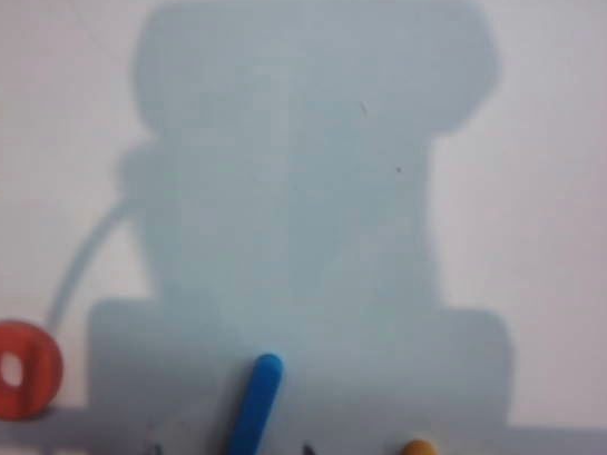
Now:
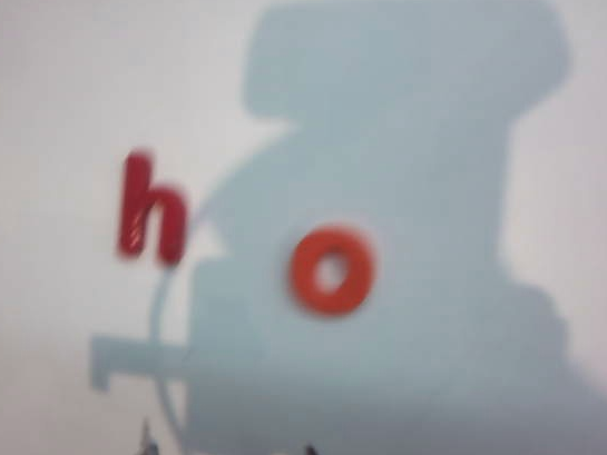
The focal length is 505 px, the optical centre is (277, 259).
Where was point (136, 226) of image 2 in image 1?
out of view
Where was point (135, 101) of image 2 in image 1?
out of view
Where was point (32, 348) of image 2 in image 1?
out of view
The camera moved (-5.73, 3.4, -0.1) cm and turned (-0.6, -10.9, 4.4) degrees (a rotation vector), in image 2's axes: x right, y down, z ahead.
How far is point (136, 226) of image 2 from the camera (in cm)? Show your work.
Same point in image 1: out of view, so can't triangulate
Estimated depth ~ 15.1 cm
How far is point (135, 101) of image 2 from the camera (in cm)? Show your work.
Same point in image 1: out of view, so can't triangulate
Estimated depth ~ 14.8 cm
